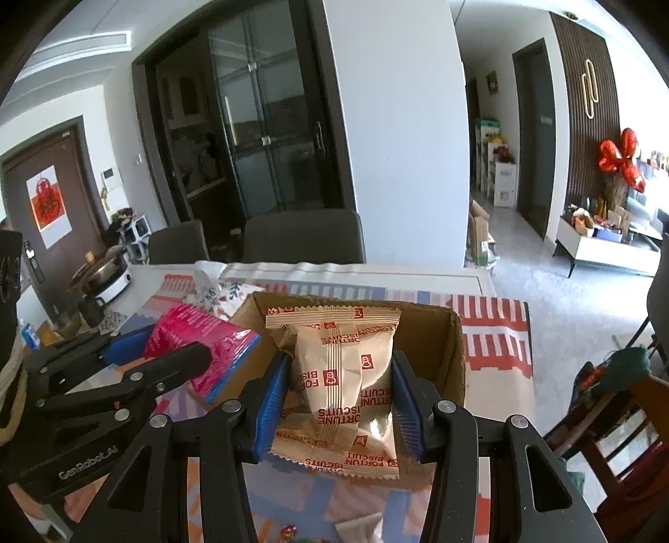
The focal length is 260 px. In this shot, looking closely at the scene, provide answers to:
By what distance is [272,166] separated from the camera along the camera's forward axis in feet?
4.600

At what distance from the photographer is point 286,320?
0.123 m

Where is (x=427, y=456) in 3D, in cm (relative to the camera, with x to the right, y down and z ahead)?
(2.7, 5.2, 6.4)

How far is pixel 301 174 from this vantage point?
54.77 inches

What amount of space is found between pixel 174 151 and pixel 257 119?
3.141 feet

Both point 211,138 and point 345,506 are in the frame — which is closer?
point 345,506

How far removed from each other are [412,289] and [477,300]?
0.135 meters

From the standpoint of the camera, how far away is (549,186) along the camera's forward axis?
69.98 inches

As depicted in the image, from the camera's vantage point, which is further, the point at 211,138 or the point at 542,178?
the point at 211,138

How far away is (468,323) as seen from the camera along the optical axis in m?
0.405

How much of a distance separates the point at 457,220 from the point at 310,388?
1.334 m

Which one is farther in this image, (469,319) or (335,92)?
(335,92)

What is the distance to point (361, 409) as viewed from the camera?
98 millimetres

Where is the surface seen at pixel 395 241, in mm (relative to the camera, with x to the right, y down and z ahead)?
(312, -254, 1374)

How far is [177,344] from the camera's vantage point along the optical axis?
14.0 cm

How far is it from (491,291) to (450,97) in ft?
3.227

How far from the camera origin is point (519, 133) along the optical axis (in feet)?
7.028
